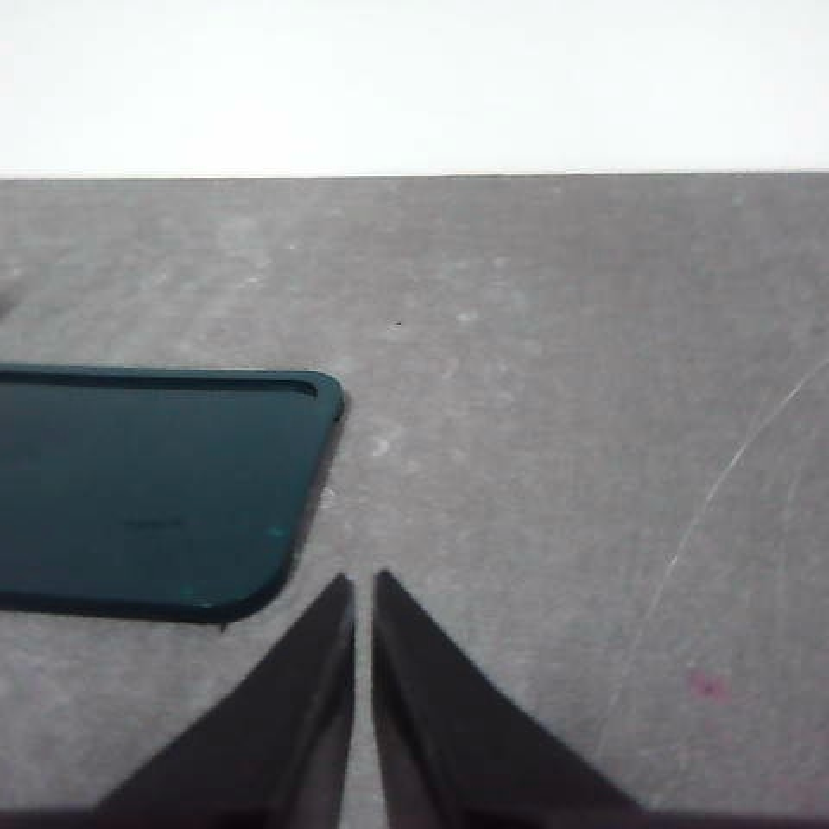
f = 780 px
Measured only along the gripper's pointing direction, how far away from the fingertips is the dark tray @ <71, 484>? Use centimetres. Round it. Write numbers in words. Twenty-one centimetres.
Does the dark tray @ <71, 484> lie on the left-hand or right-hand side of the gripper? Left.
